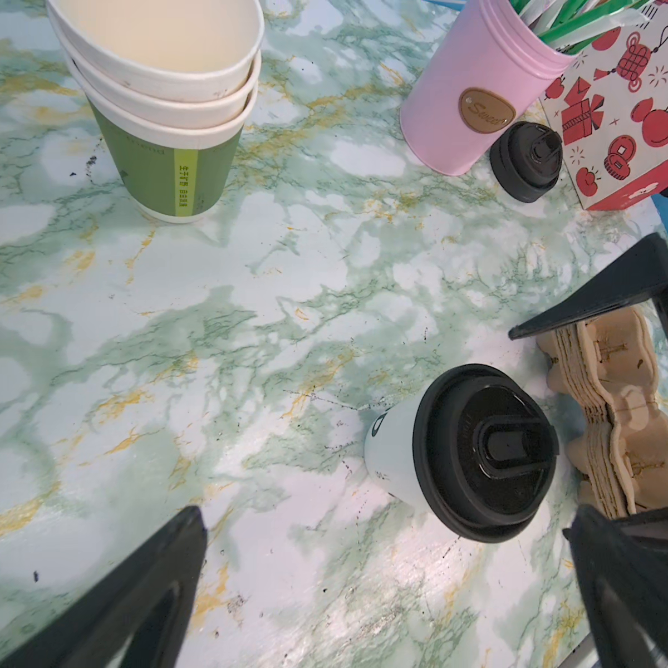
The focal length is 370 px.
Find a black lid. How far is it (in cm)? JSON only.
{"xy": [527, 149], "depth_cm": 45.2}
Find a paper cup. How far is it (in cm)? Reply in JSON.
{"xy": [171, 163], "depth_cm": 21.1}
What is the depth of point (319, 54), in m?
0.40
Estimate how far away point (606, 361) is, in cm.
40.3
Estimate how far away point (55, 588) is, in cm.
19.7
